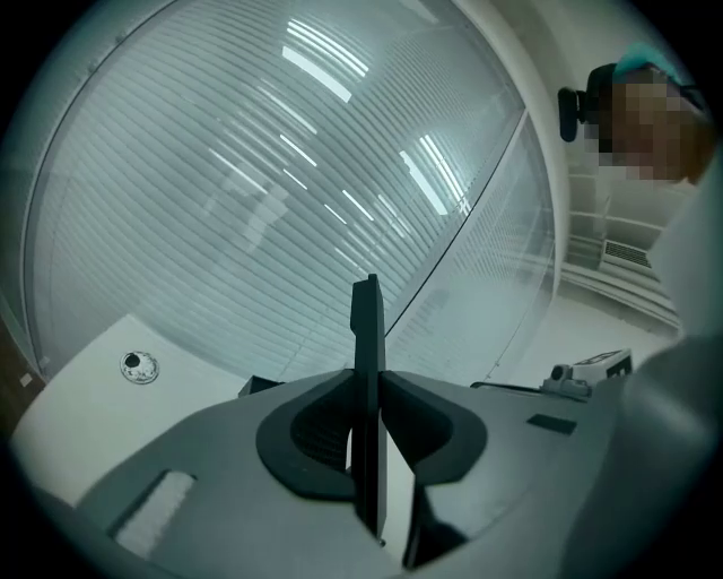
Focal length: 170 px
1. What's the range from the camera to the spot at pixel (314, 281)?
34.3 centimetres
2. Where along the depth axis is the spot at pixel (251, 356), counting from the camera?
33.1 centimetres
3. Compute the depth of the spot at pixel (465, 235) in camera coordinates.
41.9 centimetres
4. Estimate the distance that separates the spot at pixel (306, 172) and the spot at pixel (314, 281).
21.0 centimetres
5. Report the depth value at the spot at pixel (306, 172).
26.7 centimetres
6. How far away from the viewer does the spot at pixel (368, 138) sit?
28.6 centimetres
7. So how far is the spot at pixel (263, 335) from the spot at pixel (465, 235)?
56.3 centimetres
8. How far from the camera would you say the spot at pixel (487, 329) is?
72.3 centimetres
